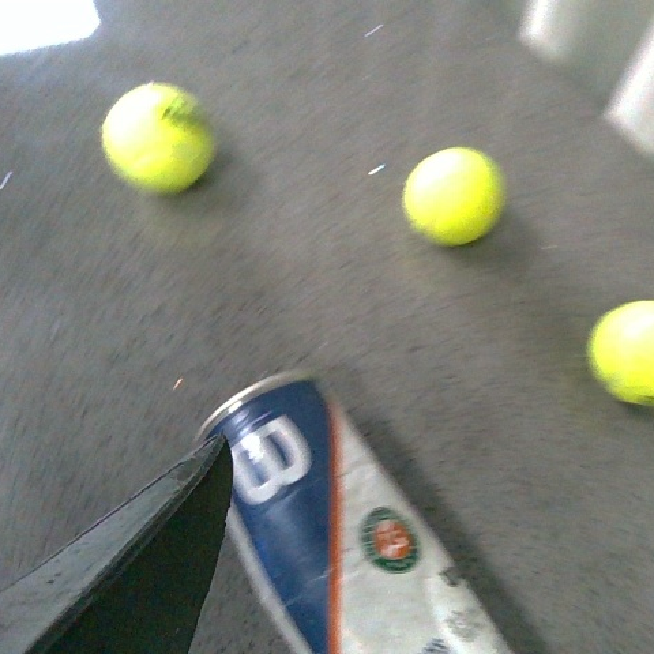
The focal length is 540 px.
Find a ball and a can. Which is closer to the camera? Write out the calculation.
Ball: pixel (455, 190), depth ≈ 36.8 cm
Can: pixel (346, 566), depth ≈ 23.0 cm
Comparison: 23.0 < 36.8
Closer to the camera: can
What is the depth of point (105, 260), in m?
0.381
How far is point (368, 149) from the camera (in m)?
0.474
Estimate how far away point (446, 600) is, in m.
0.238
